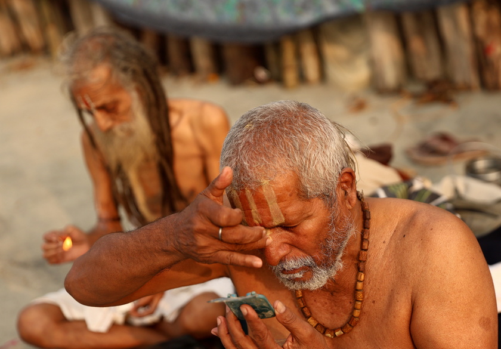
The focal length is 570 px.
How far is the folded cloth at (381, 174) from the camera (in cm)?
386.7
